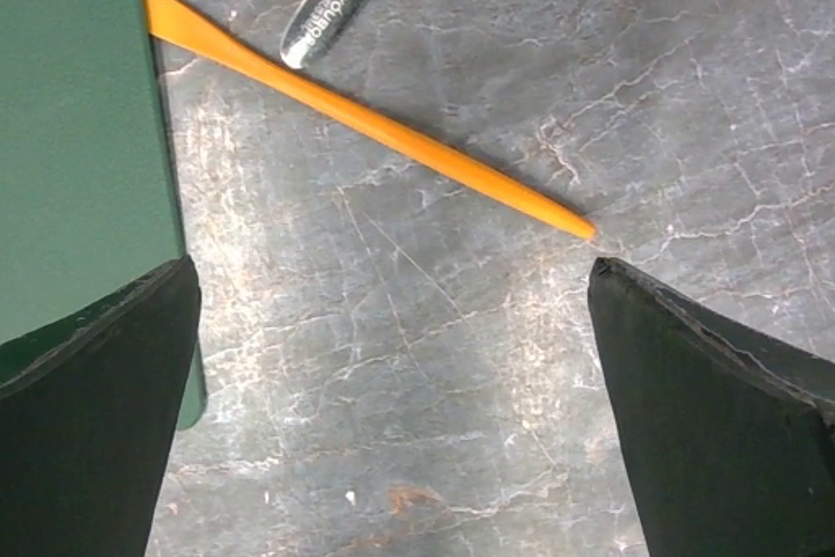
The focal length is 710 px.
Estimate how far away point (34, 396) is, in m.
0.082
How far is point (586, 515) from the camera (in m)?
0.255
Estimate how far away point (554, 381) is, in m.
0.244
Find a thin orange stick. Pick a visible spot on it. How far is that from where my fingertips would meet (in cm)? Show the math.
Where the fingertips would meet: at (392, 274), depth: about 15.0 cm
Thin orange stick: at (181, 28), depth: about 22.6 cm
Forward = object depth - fingertip depth = 22.6 - 15.0 = 7.6 cm
Right of the fingertips: about -6.9 cm
Down from the fingertips: about -7.0 cm
Distance = sqrt(forward^2 + right^2 + down^2) = sqrt(7.6^2 + (-6.9)^2 + (-7.0)^2) = 12.4 cm
